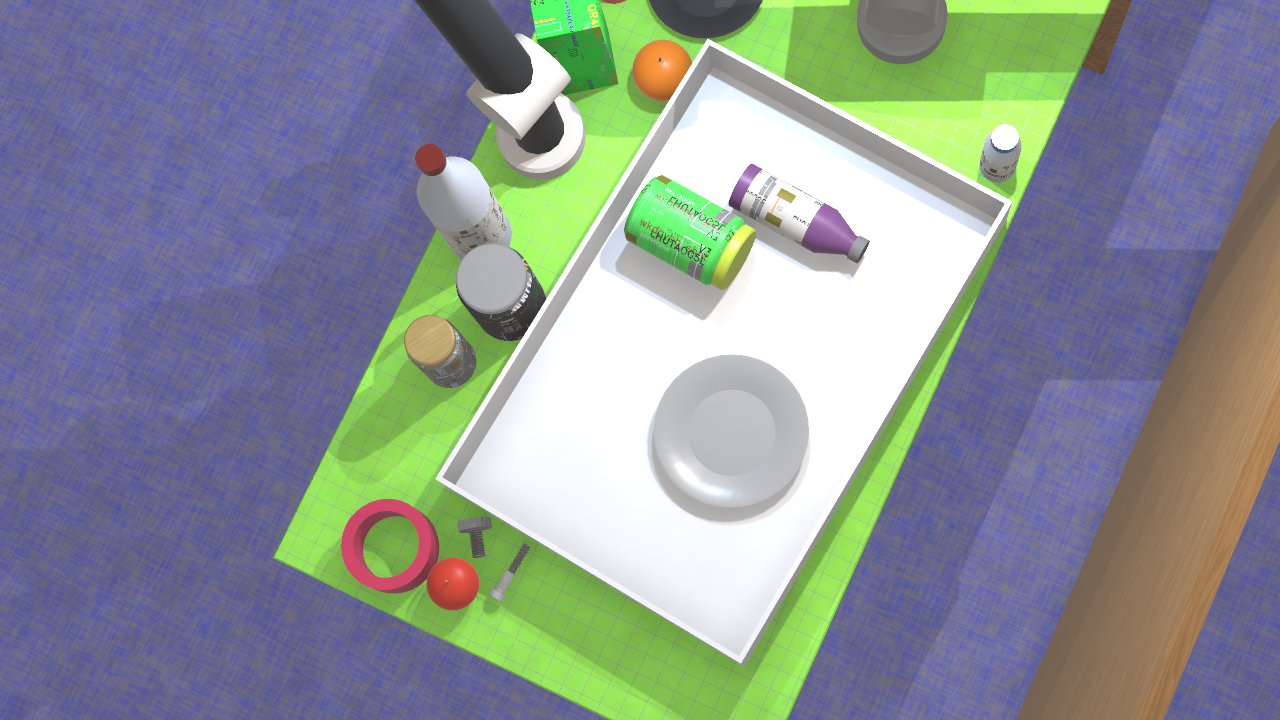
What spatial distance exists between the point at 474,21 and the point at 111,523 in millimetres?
1486

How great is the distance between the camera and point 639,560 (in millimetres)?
2231

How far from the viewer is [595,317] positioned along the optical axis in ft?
7.53

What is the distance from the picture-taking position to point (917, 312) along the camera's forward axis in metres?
2.26

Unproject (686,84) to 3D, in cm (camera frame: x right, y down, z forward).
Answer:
(5.4, -32.0, 227.3)

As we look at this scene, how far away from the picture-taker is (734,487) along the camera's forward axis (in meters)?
2.23

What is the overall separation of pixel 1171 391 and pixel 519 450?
1.05 m

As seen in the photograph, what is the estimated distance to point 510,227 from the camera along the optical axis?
7.618 feet

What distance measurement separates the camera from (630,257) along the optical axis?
7.564ft

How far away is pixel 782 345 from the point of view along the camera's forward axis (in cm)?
226.6

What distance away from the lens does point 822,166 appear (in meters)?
2.31

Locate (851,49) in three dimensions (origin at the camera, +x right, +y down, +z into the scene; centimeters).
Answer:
(25.3, -37.1, 233.4)

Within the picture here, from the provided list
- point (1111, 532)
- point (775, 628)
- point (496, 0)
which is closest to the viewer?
point (775, 628)

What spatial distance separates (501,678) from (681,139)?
109.4 cm

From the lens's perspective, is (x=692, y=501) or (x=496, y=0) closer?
(x=692, y=501)

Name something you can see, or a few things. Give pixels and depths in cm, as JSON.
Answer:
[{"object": "bottle", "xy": [1000, 153], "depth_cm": 219.9}, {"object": "bolt", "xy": [475, 533], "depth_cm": 223.3}]

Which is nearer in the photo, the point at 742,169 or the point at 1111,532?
the point at 742,169

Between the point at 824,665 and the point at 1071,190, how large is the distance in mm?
856
